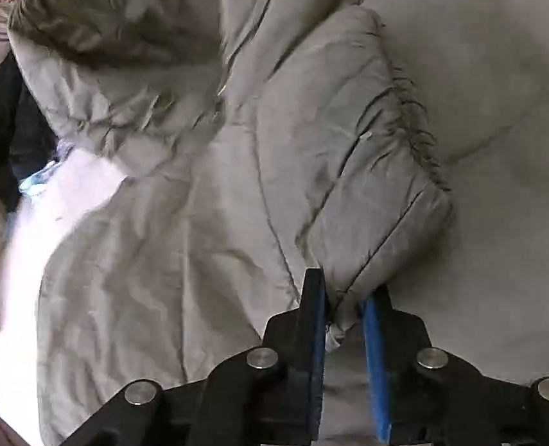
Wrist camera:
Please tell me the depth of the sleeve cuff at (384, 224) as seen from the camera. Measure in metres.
0.108
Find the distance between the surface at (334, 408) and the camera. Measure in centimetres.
16.7
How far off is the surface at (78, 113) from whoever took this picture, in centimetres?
30.7
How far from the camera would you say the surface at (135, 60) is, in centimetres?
29.6
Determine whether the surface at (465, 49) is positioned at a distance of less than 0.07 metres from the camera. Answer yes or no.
no
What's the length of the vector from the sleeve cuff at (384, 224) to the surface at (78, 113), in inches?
11.8
